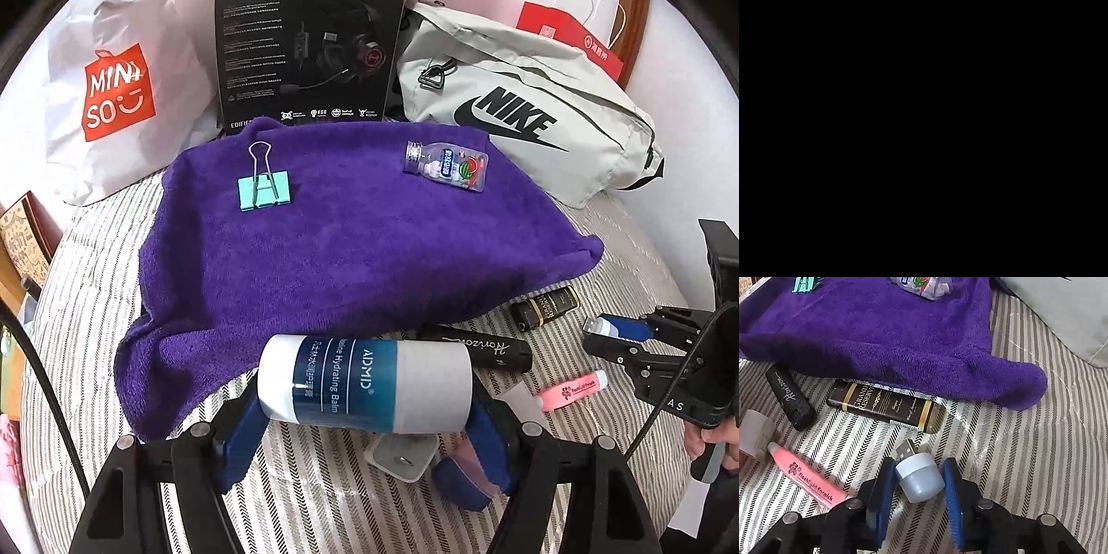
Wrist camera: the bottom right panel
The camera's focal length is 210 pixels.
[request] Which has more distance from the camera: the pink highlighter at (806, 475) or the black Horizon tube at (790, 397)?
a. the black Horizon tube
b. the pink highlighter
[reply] a
